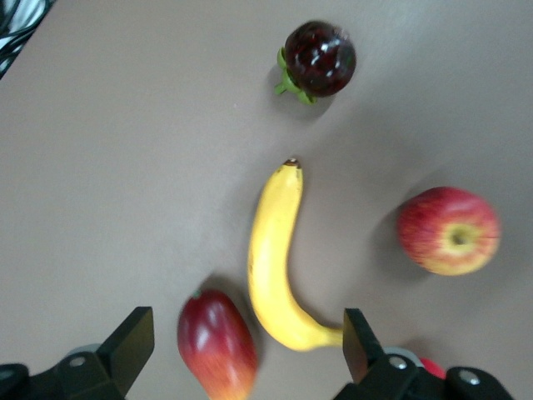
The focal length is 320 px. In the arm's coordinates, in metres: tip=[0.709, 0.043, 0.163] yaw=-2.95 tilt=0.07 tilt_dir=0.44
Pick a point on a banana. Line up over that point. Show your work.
Banana: pixel (271, 267)
Spot straight below the gripper: (267, 257)
Gap right in the picture ≈ 0.003 m
Gap up in the picture ≈ -0.008 m
Picture right, in the arm's axes = (cos(yaw), sin(yaw)) = (cos(-2.95), sin(-2.95)) = (-0.982, -0.190)
Picture up, in the arm's axes = (-sin(yaw), cos(yaw)) = (0.190, -0.982)
Move = gap right × picture right + gap up × picture up = 0.003 × (-0.982, -0.190) + (-0.008) × (0.190, -0.982) = (-0.004, 0.007) m
Goal = tip + move = (0.709, 0.043) + (-0.004, 0.007) = (0.705, 0.050) m
Distance to move = √((-0.004)² + 0.007²) = 0.008 m
Lined up before the move (within 0.02 m)? 0.008 < 0.02, so yes
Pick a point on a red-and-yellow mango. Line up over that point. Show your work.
Red-and-yellow mango: pixel (216, 344)
Spot straight below the gripper: (267, 257)
Gap right in the picture ≈ -0.046 m
Gap up in the picture ≈ -0.077 m
Picture right, in the arm's axes = (cos(yaw), sin(yaw)) = (cos(-2.95), sin(-2.95)) = (-0.982, -0.190)
Picture up, in the arm's axes = (-sin(yaw), cos(yaw)) = (0.190, -0.982)
Move = gap right × picture right + gap up × picture up = -0.046 × (-0.982, -0.190) + (-0.077) × (0.190, -0.982) = (0.031, 0.084) m
Goal = tip + move = (0.709, 0.043) + (0.031, 0.084) = (0.740, 0.127) m
Distance to move = √(0.031² + 0.084²) = 0.090 m
Lined up before the move (within 0.02 m)? 0.090 ≥ 0.02, so no
